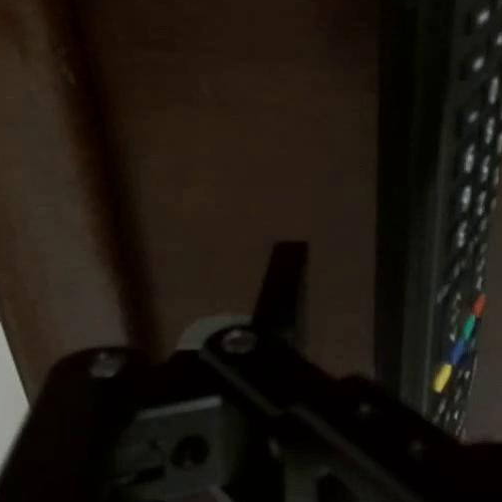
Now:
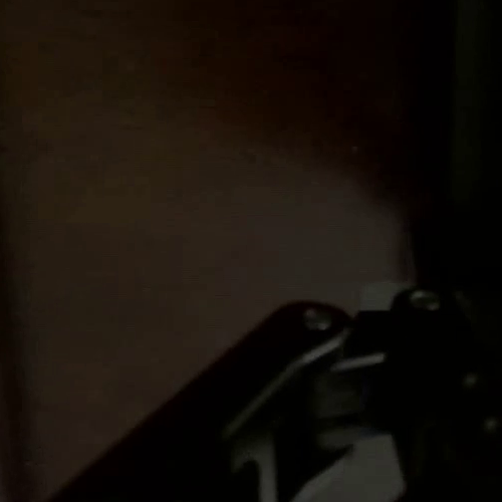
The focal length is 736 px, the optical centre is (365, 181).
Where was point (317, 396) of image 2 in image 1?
on the gripper
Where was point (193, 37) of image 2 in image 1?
[252, 70]
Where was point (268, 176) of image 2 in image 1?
[319, 177]
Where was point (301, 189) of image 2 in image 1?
[347, 188]
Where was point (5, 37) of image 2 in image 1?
[119, 68]
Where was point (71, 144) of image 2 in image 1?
[170, 146]
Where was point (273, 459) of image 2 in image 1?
on the gripper
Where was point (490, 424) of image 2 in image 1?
on the gripper
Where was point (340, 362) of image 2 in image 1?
on the gripper
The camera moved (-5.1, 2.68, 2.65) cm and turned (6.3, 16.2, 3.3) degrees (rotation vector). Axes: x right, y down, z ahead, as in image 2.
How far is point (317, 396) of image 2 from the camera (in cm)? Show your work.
Match in image 1: it moves with the camera, so can't triangulate
Estimated depth ≈ 11.4 cm
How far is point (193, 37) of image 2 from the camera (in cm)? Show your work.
Match in image 1: (252, 70)
Lens distortion: small
With the camera's turn undone = (252, 70) rotated by (-6.3, -16.2, -3.3) degrees = (21, 160)
Parallax in x = 21 − 193 = -172 px
Pixels from centre = 21 − 365 = -344 px
Depth = (focal length × move right − pixels from centre × move ahead) ÷ parallax = (736 × (-5.1) − (-344) × 2.65) ÷ (-172) = (-3753.6 − (-911.6)) ÷ (-172) = -2842 ÷ (-172) = 16.5 cm
